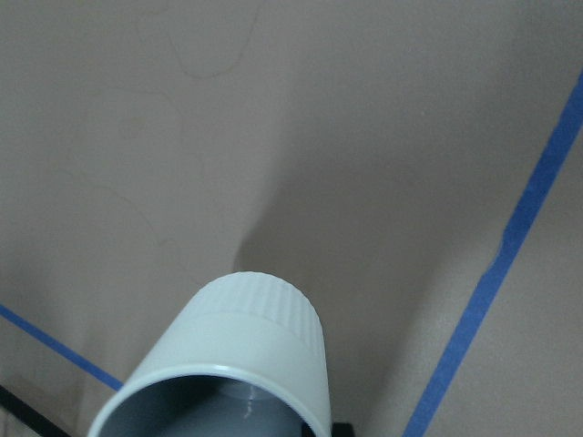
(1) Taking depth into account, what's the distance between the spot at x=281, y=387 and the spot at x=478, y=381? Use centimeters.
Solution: Straight line: 14.7 centimeters.
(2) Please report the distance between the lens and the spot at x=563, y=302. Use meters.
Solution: Close to 0.204 meters.
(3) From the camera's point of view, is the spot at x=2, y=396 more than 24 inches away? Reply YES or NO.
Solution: NO
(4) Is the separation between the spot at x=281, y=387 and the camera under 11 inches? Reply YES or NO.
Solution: YES
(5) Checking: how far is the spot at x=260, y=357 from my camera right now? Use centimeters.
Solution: Maybe 13.4 centimeters.
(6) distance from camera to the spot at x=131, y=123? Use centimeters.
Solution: It's 27.9 centimeters away.
